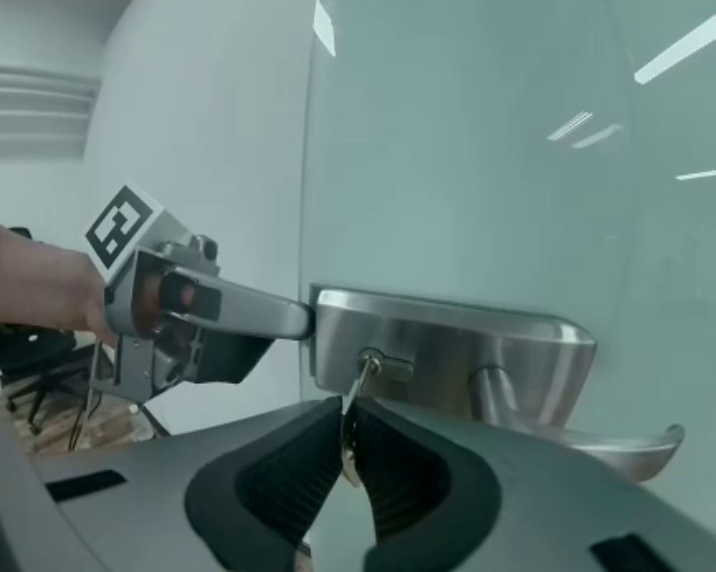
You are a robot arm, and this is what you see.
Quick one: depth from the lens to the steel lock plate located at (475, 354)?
142 millimeters
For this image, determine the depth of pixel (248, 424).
75 millimeters
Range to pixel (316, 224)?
168 millimeters
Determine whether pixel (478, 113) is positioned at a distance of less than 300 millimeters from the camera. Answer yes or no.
yes
